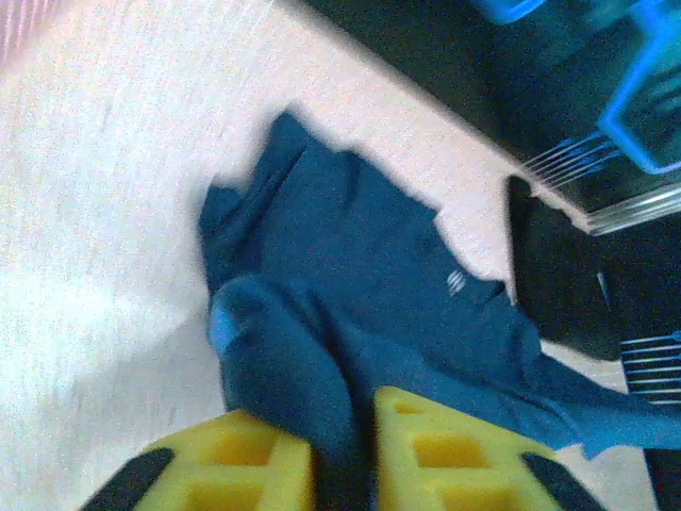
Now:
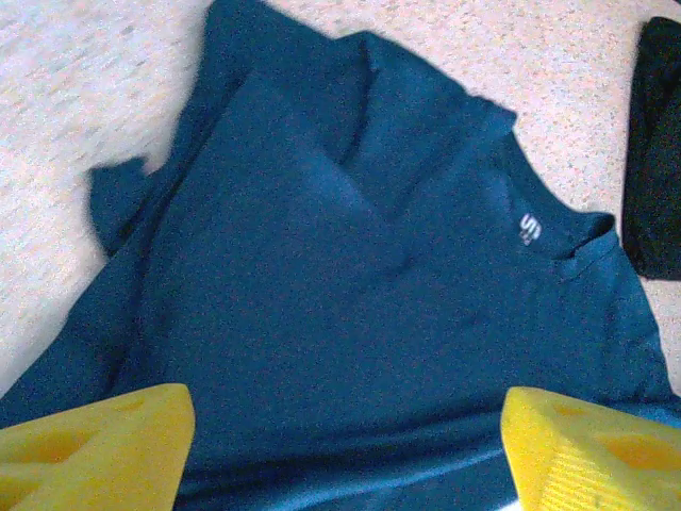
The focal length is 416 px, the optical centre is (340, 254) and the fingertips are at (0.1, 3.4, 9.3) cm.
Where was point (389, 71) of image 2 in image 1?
[364, 174]
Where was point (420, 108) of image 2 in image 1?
[381, 197]
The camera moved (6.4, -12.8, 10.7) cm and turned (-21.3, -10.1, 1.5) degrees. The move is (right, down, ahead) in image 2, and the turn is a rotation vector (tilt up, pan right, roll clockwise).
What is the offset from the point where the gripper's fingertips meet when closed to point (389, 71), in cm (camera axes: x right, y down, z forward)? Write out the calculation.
Same point in image 1: (364, 174)
Lens distortion: small
Without the rotation = (364, 174) rotated by (21.3, 10.1, -1.5) degrees = (445, -15)
Parallax in y = -15 − 71 = -86 px
Pixels from centre = -15 − 254 = -269 px
Depth = (focal length × move down − pixels from centre × move ahead) ÷ parallax = (416 × (-12.8) − (-269) × 10.7) ÷ (-86) = (-5324.8 − (-2878.3)) ÷ (-86) = -2446.5 ÷ (-86) = 28.4 cm
Right of the camera = (x − centre x) × depth ÷ focal length = (389 − 340) × 28.4 ÷ 416 = 3.3 cm
Down from the camera = (y − centre y) × depth ÷ focal length = (71 − 254) × 28.4 ÷ 416 = -12.5 cm
From the fingertips = (right, down, depth) − fingertips = (3.3, -12.5, 28.4) − (0.1, 3.4, 9.3) = (3.2, -15.9, 19.1) cm
Between the fingers? no
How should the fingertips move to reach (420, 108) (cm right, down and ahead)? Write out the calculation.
Same point in image 1: (381, 197)
Lens distortion: small
Without the rotation = (381, 197) rotated by (21.3, 10.1, -1.5) degrees = (465, 14)
Parallax in y = 14 − 108 = -94 px
Pixels from centre = 14 − 254 = -240 px
Depth = (focal length × move down − pixels from centre × move ahead) ÷ parallax = (416 × (-12.8) − (-240) × 10.7) ÷ (-94) = (-5324.8 − (-2568)) ÷ (-94) = -2756.8 ÷ (-94) = 29.3 cm
Right of the camera = (x − centre x) × depth ÷ focal length = (420 − 340) × 29.3 ÷ 416 = 5.6 cm
Down from the camera = (y − centre y) × depth ÷ focal length = (108 − 254) × 29.3 ÷ 416 = -10.3 cm
From the fingertips = (right, down, depth) − fingertips = (5.6, -10.3, 29.3) − (0.1, 3.4, 9.3) = (5.5, -13.7, 20.0) cm
Between the fingers? no
